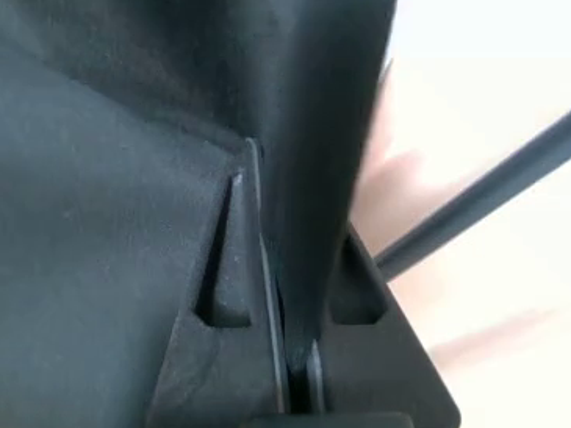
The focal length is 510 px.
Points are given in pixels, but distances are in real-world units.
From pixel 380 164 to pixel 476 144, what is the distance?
13.6 cm

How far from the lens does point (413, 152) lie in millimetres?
568

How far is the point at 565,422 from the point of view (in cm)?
49.0

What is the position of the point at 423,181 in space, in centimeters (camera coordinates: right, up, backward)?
(14.3, 3.4, -54.6)

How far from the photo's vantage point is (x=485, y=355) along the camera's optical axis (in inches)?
22.00

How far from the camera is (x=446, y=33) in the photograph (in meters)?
0.528

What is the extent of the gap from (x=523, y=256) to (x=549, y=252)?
0.024 metres

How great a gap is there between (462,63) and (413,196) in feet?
0.478

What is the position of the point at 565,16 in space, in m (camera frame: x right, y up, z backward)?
(0.239, 0.170, -0.446)

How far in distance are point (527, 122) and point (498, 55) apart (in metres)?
0.085

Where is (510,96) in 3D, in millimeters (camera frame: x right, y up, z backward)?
(204, 108, -475)

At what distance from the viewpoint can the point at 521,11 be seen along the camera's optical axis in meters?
0.483

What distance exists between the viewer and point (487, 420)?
0.546 metres

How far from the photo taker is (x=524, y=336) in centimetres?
52.5

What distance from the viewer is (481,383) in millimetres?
561

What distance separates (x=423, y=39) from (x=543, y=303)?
0.954 feet

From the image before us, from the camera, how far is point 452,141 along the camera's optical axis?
0.521m

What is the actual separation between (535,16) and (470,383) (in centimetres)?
37.8
